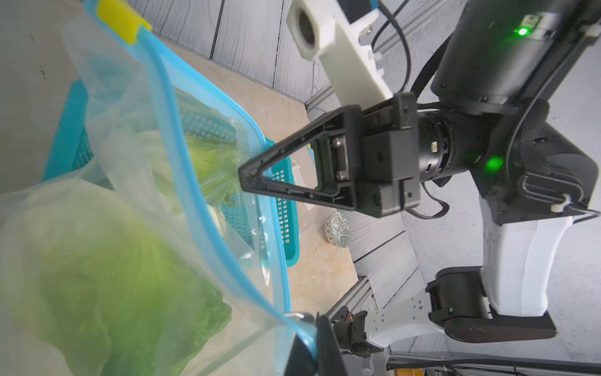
the spot at pixel 504,65 z-depth	125 millimetres.
nearer item, the spot at pixel 541,223 vs the spot at pixel 501,74	The spot at pixel 501,74.
camera depth of the spot at pixel 505,155	157 millimetres.
point-to-point distance the spot at pixel 541,223–the spot at pixel 492,132	114 millimetres.
closer: the spot at pixel 492,132 or the spot at pixel 440,314	The spot at pixel 492,132.
the spot at pixel 353,65 depth value	136 millimetres.
